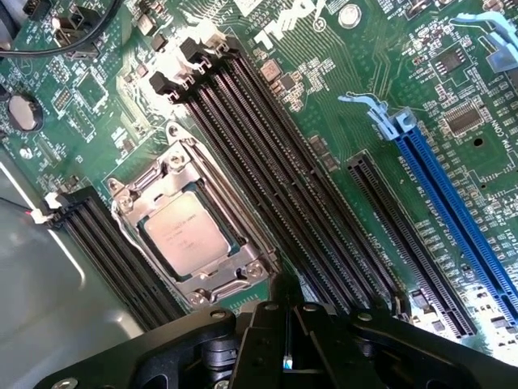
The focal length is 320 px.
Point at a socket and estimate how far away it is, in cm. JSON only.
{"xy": [189, 231], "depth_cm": 16.9}
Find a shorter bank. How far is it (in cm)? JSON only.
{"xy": [113, 251], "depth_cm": 20.1}
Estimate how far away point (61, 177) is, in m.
0.202
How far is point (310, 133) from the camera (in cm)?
13.8
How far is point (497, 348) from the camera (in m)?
0.141
